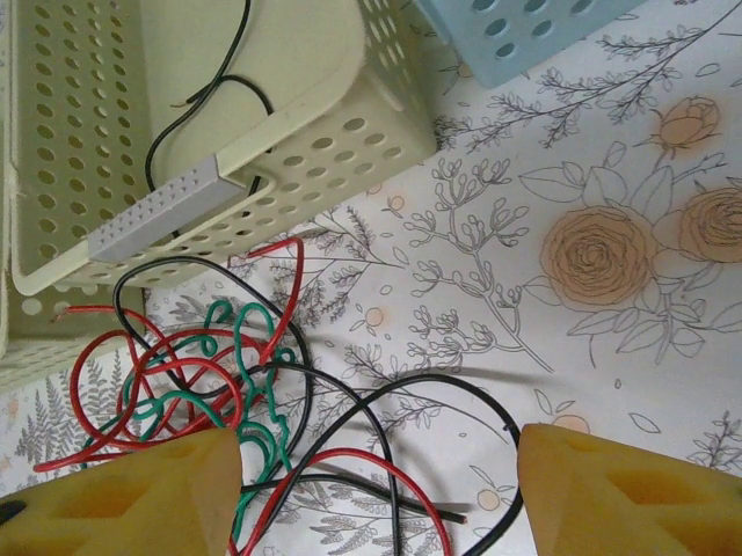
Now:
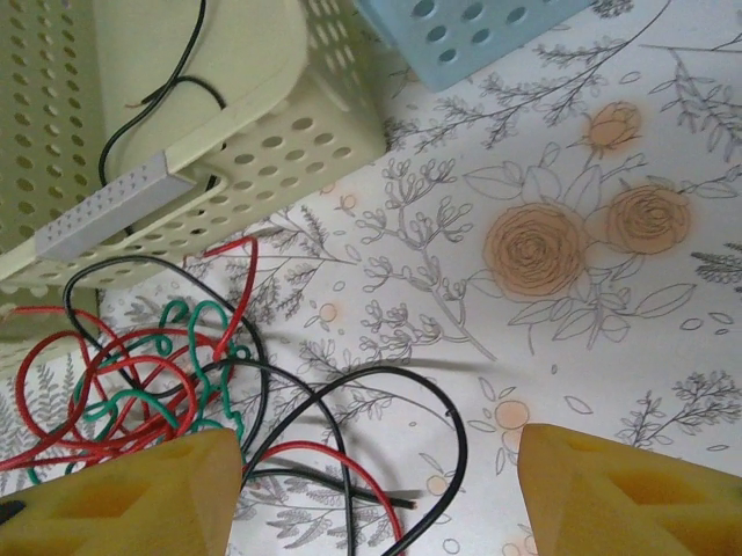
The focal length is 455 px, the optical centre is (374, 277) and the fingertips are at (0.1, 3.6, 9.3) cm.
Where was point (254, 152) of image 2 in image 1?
[303, 153]
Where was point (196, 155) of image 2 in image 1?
[248, 159]
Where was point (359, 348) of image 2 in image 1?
[407, 354]
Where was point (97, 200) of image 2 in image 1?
[149, 204]
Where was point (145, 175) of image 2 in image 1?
[196, 179]
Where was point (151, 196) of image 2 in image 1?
[201, 199]
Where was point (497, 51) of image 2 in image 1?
[558, 44]
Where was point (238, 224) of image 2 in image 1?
[283, 225]
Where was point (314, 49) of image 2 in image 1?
[369, 47]
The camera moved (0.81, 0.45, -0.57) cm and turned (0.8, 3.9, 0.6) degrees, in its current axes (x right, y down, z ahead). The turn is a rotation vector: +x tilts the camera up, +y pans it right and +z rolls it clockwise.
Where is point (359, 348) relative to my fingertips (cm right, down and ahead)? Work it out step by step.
Same point in image 1: (407, 354)
Lens distortion: small
With the camera's turn undone = (407, 354) rotated by (-0.8, -3.9, -0.6) degrees = (377, 360)
Parallax in x = 377 - 359 = 18 px
Pixels from centre = 377 - 374 = 3 px
Depth = (focal length * move right - pixels from centre * move ahead) / parallax = (455 * 0.81 - 3 * (-0.57)) / 18 = (368.55 - (-1.71)) / 18 = 370.26 / 18 = 20.6 cm
Right of the camera = (x - centre x) * depth / focal length = (359 - 374) * 20.6 / 455 = -0.7 cm
Down from the camera = (y - centre y) * depth / focal length = (348 - 277) * 20.6 / 455 = 3.2 cm
Offset = (right, down, depth) - fingertips = (-0.7, 3.2, 20.6) - (0.1, 3.6, 9.3) = (-0.8, -0.4, 11.3) cm
Between the fingers? no
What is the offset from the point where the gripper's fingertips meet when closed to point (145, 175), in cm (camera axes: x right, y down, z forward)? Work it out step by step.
Same point in image 1: (196, 179)
Lens distortion: small, but there's too little parallax to triangulate reliably
Depth by eye ~ 16.2 cm
Right of the camera = (x - centre x) * depth / focal length = (145 - 374) * 16.2 / 455 = -8.2 cm
Down from the camera = (y - centre y) * depth / focal length = (175 - 277) * 16.2 / 455 = -3.6 cm
Offset = (right, down, depth) - fingertips = (-8.2, -3.6, 16.2) - (0.1, 3.6, 9.3) = (-8.3, -7.2, 6.9) cm
Between the fingers? no
